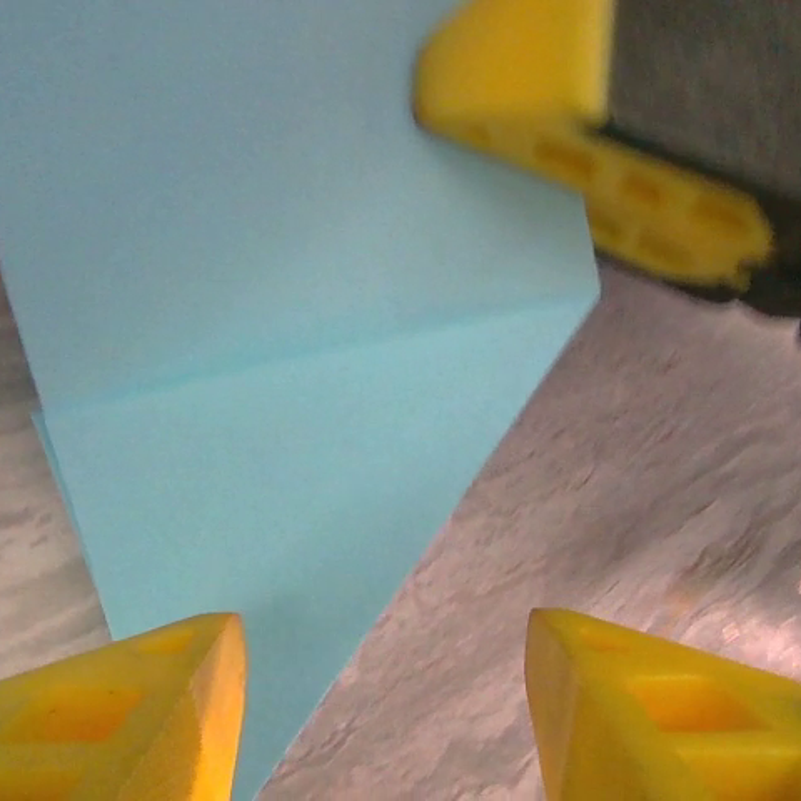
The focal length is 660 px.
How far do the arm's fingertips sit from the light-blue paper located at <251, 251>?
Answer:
The light-blue paper located at <251, 251> is 7 centimeters away.
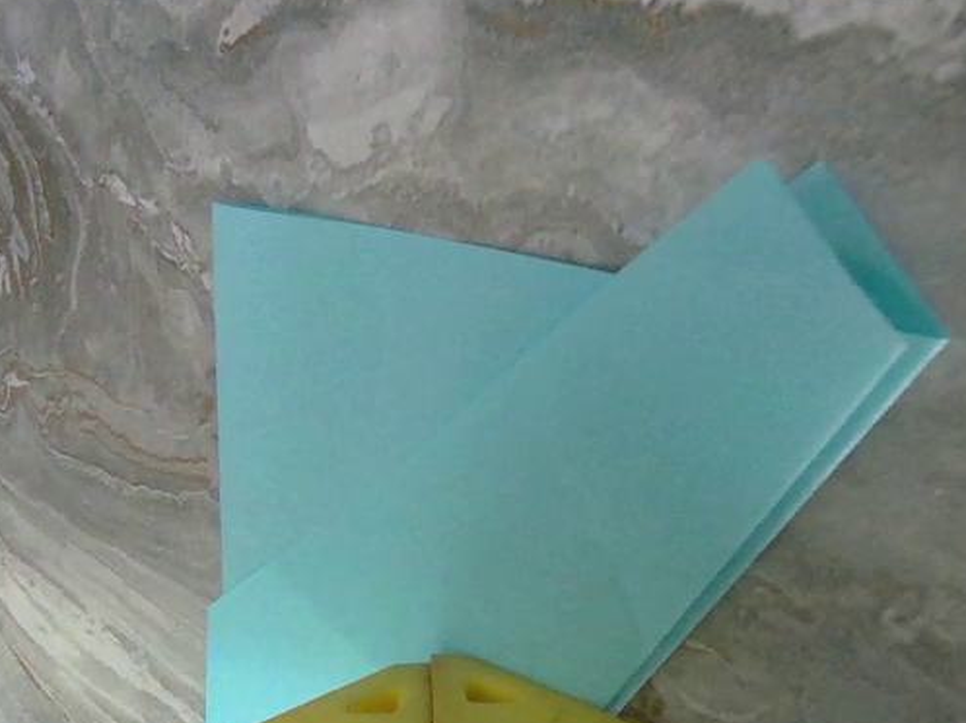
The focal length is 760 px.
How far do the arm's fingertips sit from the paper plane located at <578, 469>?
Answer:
The paper plane located at <578, 469> is 4 centimeters away.
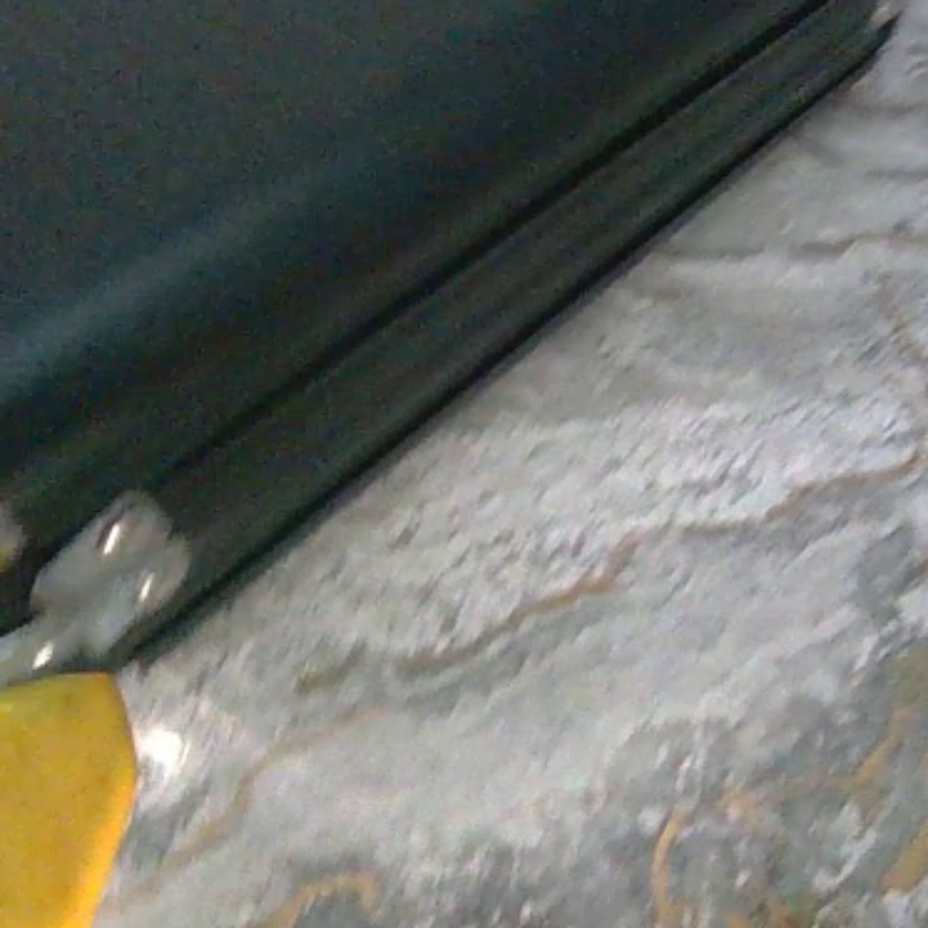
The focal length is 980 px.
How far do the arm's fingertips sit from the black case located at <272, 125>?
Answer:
The black case located at <272, 125> is 7 centimeters away.
